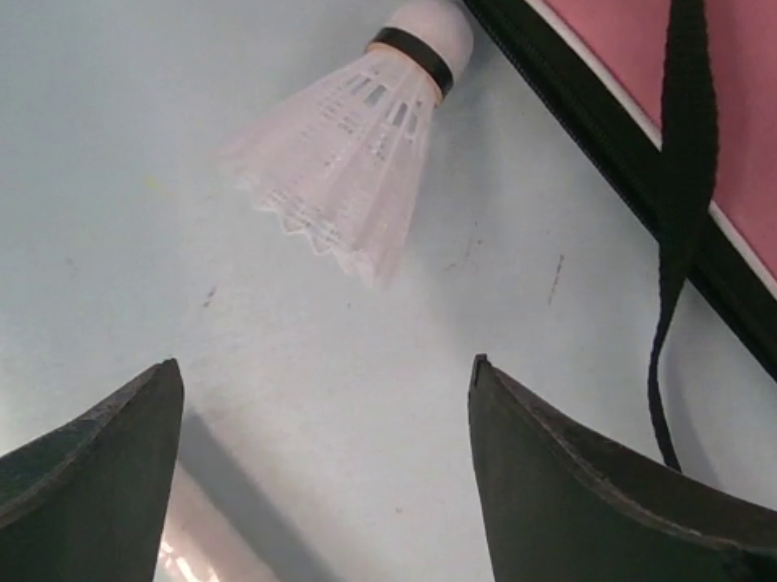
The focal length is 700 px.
Prompt: Which of the white shuttlecock or the white tube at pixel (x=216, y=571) would a wiper moving upward from the image's bottom border reach sooner?
Response: The white tube.

Prompt: Say someone nudges the white tube straight away from the middle of the picture. Would it slide left or right?
Response: Left.

Prompt: If the photo were flipped upside down, which of the white tube or the white shuttlecock would end up nearer the top edge?
Response: The white tube.

Prompt: From which side should air be blown at the white tube to move it away from the photo's middle, left or right?
Response: Right.

